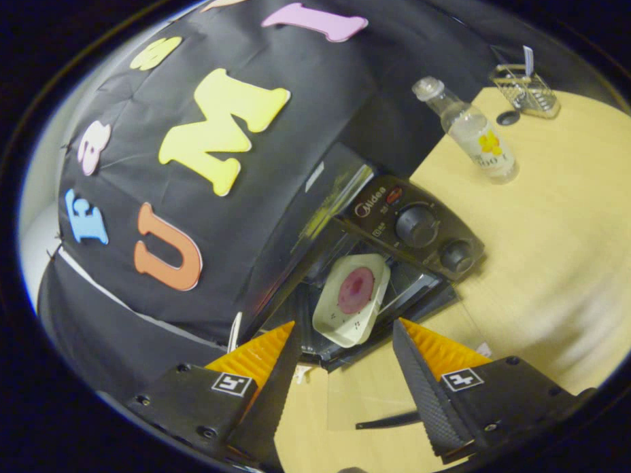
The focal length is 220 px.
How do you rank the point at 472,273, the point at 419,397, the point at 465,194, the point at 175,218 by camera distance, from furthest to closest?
the point at 175,218, the point at 465,194, the point at 472,273, the point at 419,397

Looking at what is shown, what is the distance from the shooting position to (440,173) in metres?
0.36

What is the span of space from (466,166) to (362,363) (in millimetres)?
434

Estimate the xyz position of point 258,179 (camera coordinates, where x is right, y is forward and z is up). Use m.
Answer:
(-0.147, 0.520, 0.162)

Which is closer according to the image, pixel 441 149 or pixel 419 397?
pixel 419 397

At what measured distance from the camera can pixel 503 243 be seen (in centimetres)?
19.1

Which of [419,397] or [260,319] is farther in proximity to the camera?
[260,319]

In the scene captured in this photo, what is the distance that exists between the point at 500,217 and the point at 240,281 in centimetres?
69.9

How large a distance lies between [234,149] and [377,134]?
352 mm

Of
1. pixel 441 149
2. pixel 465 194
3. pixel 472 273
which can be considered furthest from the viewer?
pixel 441 149

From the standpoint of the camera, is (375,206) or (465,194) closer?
(375,206)

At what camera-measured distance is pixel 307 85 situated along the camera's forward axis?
0.40m

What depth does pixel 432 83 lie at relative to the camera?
0.16 metres

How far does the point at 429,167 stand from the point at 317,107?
301mm

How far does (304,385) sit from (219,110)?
77.0 centimetres

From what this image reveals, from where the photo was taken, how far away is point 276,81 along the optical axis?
1.286ft

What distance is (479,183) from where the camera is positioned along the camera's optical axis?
263 millimetres

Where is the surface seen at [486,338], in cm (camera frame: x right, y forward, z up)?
(17.7, 15.3, -12.5)

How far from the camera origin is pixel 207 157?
484 millimetres

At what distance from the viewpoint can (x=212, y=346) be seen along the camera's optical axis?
854mm

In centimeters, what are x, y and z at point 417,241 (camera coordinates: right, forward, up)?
(7.9, 15.7, -0.4)

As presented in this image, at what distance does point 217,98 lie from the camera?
0.41m

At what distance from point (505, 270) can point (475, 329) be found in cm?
8.5
